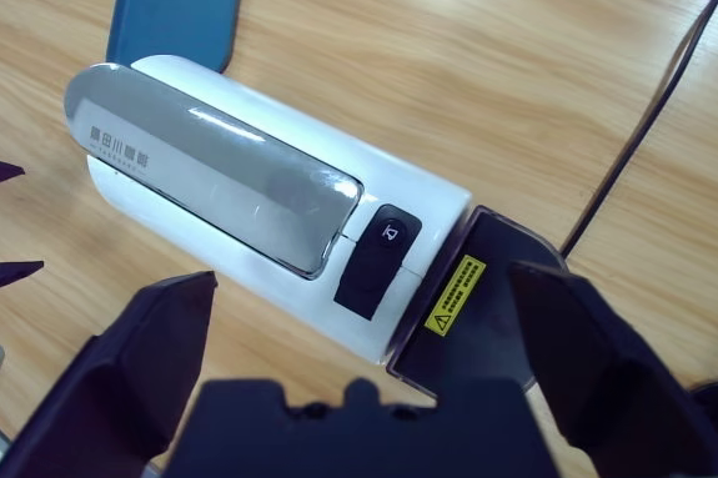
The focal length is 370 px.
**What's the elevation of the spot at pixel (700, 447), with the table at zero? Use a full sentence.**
Measured up from the table, the spot at pixel (700, 447) is at 30.8 cm.

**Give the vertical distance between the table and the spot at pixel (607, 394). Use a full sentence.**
Measured up from the table, the spot at pixel (607, 394) is at 29.0 cm.

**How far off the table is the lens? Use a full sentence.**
The lens's height over the table is 37.5 cm.

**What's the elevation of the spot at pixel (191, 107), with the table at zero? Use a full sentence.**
Relative to the table, the height of the spot at pixel (191, 107) is 21.9 cm.

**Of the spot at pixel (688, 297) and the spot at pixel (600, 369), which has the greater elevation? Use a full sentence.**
The one that's higher is the spot at pixel (600, 369).

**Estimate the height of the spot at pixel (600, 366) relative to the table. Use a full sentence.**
Relative to the table, the height of the spot at pixel (600, 366) is 29.1 cm.

